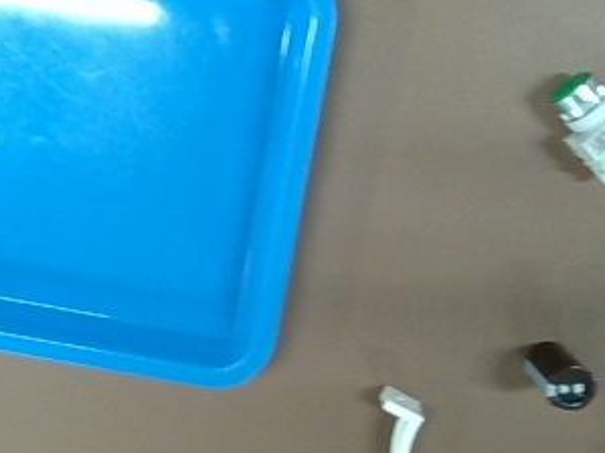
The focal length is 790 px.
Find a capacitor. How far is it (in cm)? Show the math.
Pixel: (553, 369)
Opposite edges: (530, 347), (585, 403)
Size in the image = √((585 - 530)² + (403 - 347)²) = 78 px
Actual size ≈ 4.9 cm
Distance = focal length × actual size / size in the image = 790 × 4.9 / 78 = 49.6 cm
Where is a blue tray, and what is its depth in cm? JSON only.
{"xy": [41, 122], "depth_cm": 48.7}
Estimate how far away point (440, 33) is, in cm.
46.2
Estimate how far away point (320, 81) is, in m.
0.45
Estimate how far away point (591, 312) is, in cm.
49.8
